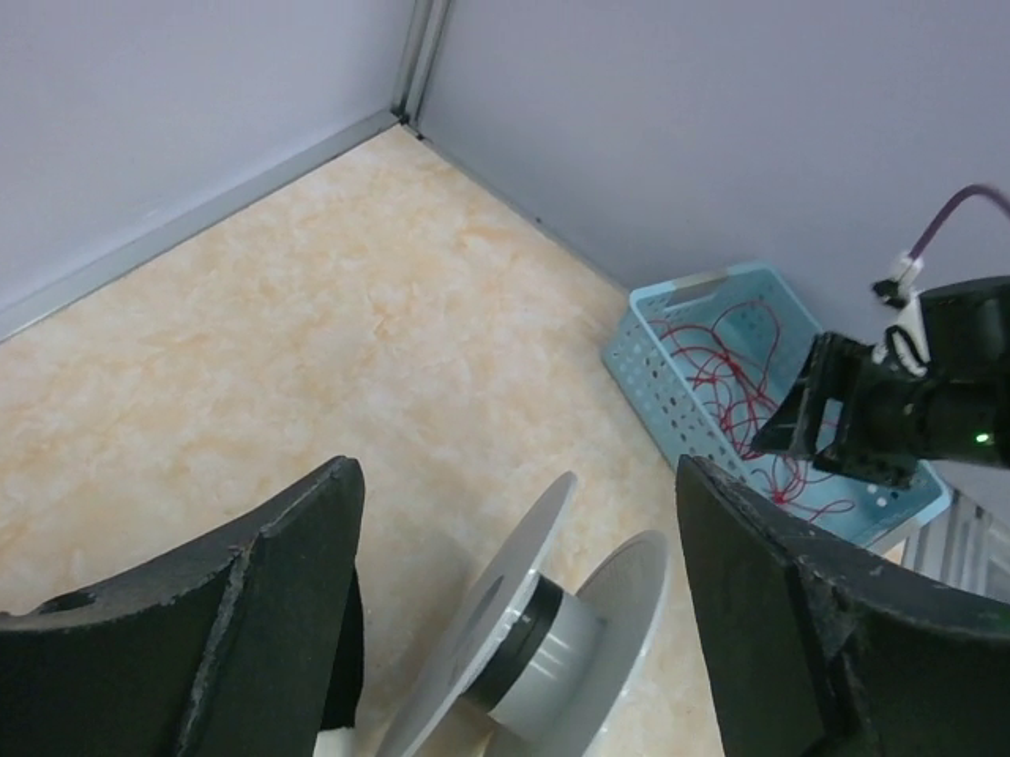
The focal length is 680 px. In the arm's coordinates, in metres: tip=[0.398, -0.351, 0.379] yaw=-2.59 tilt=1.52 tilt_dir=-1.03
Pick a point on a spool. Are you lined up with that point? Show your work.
Spool: pixel (542, 647)
Spot straight below the gripper: (339, 740)
Error right in the image ≈ 0.087 m
Error up in the image ≈ 0.029 m
Image right, in the arm's axes = (cos(yaw), sin(yaw)) = (cos(-2.59), sin(-2.59)) = (-0.852, -0.524)
Image up, in the arm's axes = (-sin(yaw), cos(yaw)) = (0.524, -0.852)
Move = error right × image right + error up × image up = 0.087 × (-0.852, -0.524) + 0.029 × (0.524, -0.852) = (-0.059, -0.070) m
New position = tip + move = (0.398, -0.351) + (-0.059, -0.070) = (0.339, -0.421) m
Length of the move = √((-0.059)² + (-0.070)²) = 0.092 m
Lined up (within 0.02 m)? 0.092 ≥ 0.02, so no
